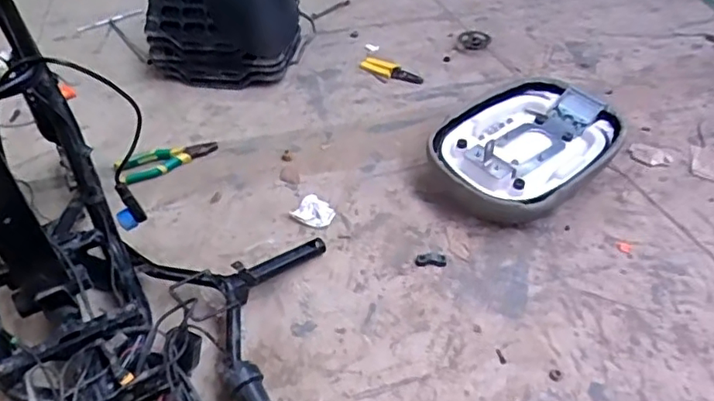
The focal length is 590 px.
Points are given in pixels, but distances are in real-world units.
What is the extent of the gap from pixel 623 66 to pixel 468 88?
1.640 ft

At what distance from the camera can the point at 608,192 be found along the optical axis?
1.163 metres

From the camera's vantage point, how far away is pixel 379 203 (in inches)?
43.34

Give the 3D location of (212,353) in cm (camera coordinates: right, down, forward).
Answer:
(-20.7, 21.9, 84.5)

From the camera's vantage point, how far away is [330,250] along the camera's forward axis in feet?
3.336

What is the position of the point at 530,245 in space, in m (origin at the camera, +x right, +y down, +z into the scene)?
(0.311, 0.081, 1.058)

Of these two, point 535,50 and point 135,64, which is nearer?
point 135,64

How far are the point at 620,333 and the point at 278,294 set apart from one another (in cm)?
54.1

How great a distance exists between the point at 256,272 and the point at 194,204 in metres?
0.262

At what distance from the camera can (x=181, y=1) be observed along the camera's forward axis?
1250 mm

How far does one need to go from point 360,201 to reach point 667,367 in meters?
0.566

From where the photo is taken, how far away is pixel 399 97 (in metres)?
1.370

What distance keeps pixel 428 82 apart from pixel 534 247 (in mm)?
558

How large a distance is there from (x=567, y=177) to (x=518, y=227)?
12.3cm

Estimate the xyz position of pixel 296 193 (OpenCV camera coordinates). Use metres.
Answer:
(-0.115, -0.014, 1.128)

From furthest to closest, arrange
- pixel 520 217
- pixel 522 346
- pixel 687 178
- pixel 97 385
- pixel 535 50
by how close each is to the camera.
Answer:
pixel 535 50, pixel 687 178, pixel 520 217, pixel 522 346, pixel 97 385

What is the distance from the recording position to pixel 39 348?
0.776 metres

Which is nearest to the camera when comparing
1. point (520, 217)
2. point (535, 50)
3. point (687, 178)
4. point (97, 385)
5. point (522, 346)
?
point (97, 385)

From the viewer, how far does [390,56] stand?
1518 mm

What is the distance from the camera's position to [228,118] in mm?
1287

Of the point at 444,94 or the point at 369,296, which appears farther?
the point at 444,94

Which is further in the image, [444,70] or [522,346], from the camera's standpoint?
[444,70]

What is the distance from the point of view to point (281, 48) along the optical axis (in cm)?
133.7
